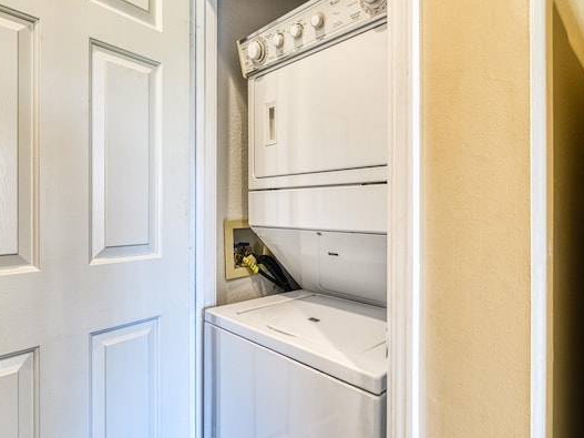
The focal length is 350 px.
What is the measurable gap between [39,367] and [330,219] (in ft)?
2.88

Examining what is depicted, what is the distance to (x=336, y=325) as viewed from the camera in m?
1.12

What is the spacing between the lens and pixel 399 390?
694 millimetres

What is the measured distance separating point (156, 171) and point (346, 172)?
0.59m

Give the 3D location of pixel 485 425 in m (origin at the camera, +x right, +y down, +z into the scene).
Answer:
(0.33, 0.35, 0.62)

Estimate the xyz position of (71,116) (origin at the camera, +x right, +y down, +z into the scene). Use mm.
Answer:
(-574, -265, 894)

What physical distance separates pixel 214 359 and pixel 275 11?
4.84 feet

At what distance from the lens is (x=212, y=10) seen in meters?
1.27

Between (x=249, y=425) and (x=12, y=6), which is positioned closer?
(x=12, y=6)

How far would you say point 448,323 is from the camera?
0.65 meters

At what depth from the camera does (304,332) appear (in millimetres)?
1043

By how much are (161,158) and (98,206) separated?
25 centimetres

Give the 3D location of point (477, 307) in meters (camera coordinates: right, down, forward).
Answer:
(0.31, 0.15, 0.62)

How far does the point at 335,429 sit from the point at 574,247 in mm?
660

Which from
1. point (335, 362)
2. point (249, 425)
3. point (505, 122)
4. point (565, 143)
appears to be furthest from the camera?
point (249, 425)

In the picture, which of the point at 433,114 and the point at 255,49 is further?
the point at 255,49

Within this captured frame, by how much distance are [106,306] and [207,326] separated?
37 cm

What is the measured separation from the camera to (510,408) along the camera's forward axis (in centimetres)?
59

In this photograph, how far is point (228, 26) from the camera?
140 centimetres

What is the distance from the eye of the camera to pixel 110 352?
1.00m

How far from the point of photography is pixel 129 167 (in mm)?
1025

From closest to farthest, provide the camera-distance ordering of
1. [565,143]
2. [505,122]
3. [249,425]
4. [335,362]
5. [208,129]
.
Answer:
[505,122]
[565,143]
[335,362]
[249,425]
[208,129]

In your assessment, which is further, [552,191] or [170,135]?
[170,135]
